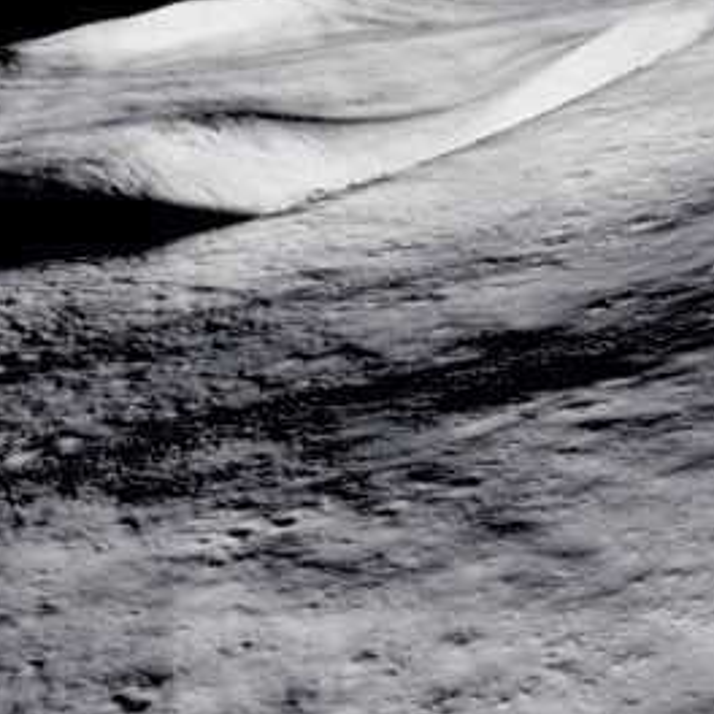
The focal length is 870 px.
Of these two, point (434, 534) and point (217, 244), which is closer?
point (434, 534)

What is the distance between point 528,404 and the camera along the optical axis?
17.6 metres

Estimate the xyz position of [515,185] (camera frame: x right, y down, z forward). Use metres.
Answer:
(8.77, -9.18, 46.64)

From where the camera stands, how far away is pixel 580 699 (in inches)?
343

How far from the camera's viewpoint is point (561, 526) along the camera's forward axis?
12.2 metres

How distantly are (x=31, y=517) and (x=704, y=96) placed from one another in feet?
134

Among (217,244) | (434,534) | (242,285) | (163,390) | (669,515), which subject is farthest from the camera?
(217,244)

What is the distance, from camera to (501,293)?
30.8 metres

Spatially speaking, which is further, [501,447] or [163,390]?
[163,390]

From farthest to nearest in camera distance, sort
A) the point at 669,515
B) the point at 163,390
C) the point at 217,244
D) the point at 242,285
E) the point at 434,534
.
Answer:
the point at 217,244 → the point at 242,285 → the point at 163,390 → the point at 434,534 → the point at 669,515

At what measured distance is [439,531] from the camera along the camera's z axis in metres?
13.7

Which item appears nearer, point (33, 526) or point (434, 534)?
point (434, 534)

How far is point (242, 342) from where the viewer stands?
34.8 metres

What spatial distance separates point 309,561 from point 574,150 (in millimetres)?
38645

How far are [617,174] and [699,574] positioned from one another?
3496 cm

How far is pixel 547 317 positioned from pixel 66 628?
1536 centimetres

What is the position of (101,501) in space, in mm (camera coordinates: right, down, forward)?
(-5805, 3471, 21385)

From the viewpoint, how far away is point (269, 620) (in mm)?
13166

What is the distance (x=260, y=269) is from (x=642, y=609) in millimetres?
37837

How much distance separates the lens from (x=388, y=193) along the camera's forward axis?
52604 millimetres

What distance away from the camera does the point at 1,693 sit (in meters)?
14.2

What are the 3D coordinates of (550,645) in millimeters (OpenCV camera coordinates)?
(2288, 3390, 9722)

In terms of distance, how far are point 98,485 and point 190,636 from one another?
31.8 ft
